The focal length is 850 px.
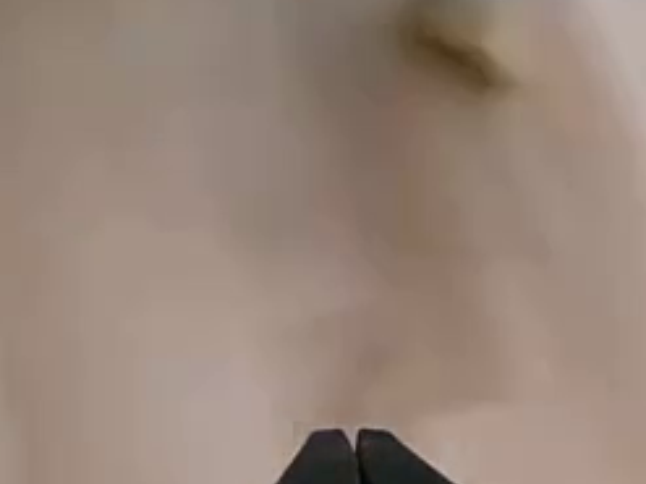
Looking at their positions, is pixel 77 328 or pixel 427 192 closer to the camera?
pixel 77 328

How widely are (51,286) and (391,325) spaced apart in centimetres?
12.8

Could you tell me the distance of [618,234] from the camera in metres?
0.374

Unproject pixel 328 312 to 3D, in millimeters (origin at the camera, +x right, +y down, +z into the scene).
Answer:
(2, 27, 325)

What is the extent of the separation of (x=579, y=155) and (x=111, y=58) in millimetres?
204

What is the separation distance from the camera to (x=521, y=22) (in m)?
0.408

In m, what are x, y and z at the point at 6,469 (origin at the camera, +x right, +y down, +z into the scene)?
(-0.106, 0.076, 0.273)

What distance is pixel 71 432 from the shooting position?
28.3cm

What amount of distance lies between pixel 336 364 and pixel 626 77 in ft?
0.666

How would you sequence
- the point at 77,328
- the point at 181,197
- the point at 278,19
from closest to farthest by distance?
1. the point at 77,328
2. the point at 181,197
3. the point at 278,19

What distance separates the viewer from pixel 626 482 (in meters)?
0.327

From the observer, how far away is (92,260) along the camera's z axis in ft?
1.019

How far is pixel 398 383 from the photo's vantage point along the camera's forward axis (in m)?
0.321

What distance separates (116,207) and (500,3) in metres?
0.206

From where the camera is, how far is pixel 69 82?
0.339m

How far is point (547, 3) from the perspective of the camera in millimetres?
417

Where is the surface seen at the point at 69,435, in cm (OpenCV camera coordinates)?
(-8.7, 6.6, 28.3)

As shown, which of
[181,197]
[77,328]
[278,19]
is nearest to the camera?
[77,328]

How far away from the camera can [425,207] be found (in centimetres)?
35.5

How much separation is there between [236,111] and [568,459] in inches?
7.45

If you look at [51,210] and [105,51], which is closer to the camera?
[51,210]

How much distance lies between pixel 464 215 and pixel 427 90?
60 millimetres

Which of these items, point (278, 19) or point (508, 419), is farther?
point (278, 19)
